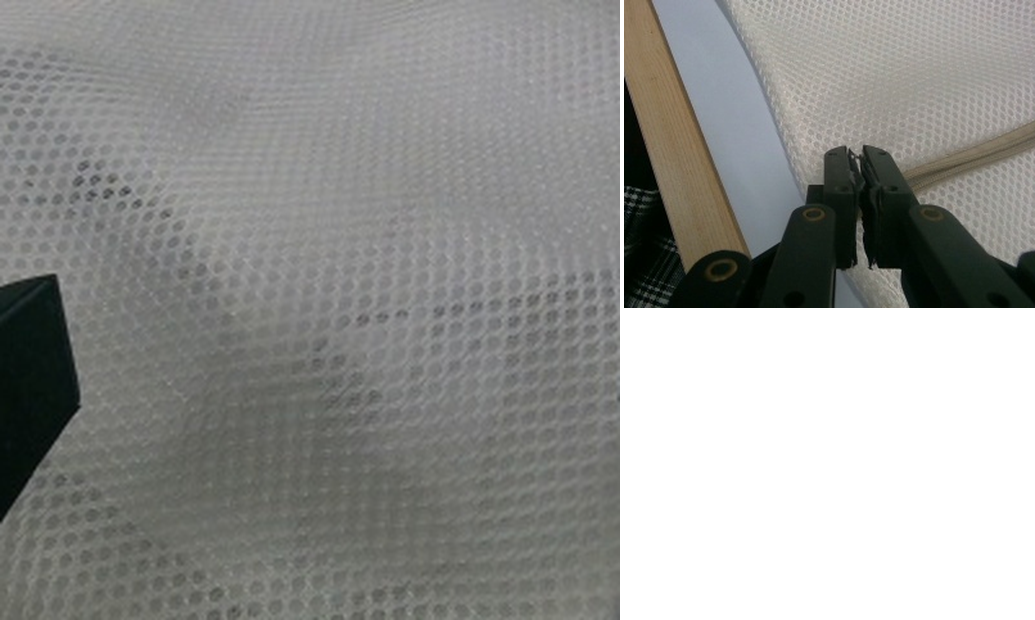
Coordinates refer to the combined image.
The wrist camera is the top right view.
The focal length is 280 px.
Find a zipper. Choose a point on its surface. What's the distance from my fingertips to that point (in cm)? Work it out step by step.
Where the fingertips would meet: at (853, 169), depth ≈ 11.2 cm
Zipper: at (1011, 136), depth ≈ 13.7 cm
Ahead = object depth - fingertip depth = 13.7 - 11.2 = 2.5 cm
Right of the fingertips ≈ 8.0 cm
Down from the fingertips ≈ -1.5 cm
Total distance = √(ahead² + right² + down²) = √(2.5² + 8.0² + (-1.5)²) = 8.5 cm
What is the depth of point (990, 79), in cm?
14.7
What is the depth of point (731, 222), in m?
0.14
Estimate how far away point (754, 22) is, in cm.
15.1
